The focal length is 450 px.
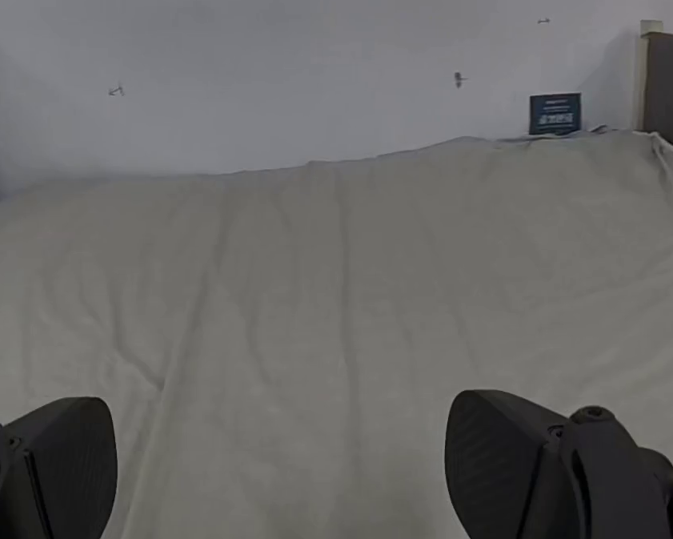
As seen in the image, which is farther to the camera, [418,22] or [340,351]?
[418,22]

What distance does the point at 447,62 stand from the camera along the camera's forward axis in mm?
1142

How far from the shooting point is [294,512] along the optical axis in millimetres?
383

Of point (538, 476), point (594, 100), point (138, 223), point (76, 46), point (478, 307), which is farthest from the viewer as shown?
point (594, 100)

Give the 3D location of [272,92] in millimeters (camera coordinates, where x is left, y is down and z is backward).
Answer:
(171, -480, -1168)

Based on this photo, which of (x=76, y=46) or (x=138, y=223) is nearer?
(x=138, y=223)

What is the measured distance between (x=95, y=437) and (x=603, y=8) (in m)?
1.50

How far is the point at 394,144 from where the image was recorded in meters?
1.25

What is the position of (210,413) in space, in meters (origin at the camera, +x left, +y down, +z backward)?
(0.136, 0.164, -0.485)

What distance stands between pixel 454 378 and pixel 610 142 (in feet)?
3.04

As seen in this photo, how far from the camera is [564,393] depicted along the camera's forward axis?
18.30 inches

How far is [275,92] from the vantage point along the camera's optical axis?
116.8 cm

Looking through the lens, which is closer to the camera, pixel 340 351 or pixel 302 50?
pixel 340 351

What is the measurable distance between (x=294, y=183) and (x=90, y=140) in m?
0.70

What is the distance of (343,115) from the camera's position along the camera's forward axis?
1208 mm

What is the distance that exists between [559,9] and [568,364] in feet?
3.50

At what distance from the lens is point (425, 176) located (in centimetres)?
101.3

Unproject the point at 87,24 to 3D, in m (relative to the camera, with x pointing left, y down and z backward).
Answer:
(0.707, -0.683, -1.032)

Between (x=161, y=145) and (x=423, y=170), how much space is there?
2.482 ft

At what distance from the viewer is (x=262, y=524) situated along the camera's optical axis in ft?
1.23

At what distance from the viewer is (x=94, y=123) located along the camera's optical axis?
3.899 ft

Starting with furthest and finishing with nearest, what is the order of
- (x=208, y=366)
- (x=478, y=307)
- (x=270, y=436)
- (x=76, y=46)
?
(x=76, y=46) → (x=478, y=307) → (x=208, y=366) → (x=270, y=436)

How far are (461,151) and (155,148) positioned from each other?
87.1cm
